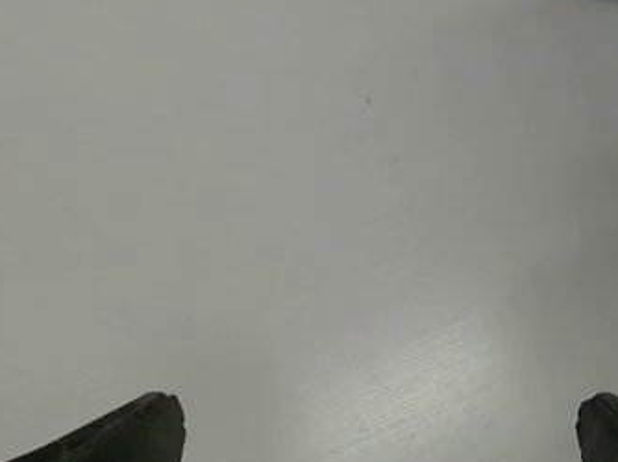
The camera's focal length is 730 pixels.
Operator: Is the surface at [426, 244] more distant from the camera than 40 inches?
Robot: nope
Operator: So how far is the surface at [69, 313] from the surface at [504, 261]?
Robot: ~11.1 inches
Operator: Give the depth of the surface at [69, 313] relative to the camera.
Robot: ~17.4 inches
